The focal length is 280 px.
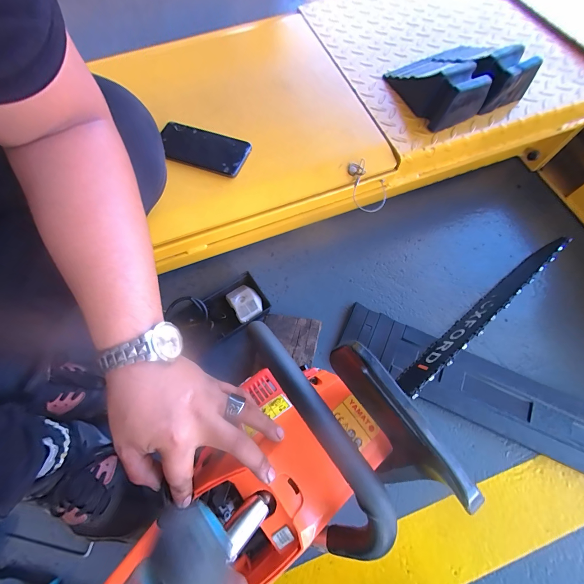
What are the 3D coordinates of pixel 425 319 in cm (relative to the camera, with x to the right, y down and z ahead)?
(26.9, 5.5, 55.5)

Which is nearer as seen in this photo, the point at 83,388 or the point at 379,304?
the point at 83,388

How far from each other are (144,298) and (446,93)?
0.543 metres

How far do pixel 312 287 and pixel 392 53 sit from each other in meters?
0.503

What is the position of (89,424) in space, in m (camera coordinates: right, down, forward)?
(-0.339, 0.222, 0.461)

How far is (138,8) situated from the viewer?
1081 millimetres

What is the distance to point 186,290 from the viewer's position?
23.40 inches

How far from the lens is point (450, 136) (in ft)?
1.529

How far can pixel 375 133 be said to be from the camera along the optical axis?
19.31 inches

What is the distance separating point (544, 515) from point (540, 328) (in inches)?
12.50

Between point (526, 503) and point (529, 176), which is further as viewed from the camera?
point (529, 176)

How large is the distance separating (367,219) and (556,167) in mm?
453

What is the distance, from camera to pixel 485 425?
474mm

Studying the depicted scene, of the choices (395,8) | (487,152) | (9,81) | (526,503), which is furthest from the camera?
(395,8)

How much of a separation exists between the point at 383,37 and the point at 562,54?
33.1cm

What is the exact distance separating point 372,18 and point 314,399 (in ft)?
2.600

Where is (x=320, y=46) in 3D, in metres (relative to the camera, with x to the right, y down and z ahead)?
(0.063, -0.539, 0.603)

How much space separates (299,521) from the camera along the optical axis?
10.30 inches

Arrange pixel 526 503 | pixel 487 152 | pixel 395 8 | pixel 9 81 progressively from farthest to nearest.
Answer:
pixel 395 8
pixel 487 152
pixel 526 503
pixel 9 81

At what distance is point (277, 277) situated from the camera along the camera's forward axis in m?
0.596

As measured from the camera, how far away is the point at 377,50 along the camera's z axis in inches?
22.27

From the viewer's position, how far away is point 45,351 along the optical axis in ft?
1.271

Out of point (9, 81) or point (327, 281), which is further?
point (327, 281)
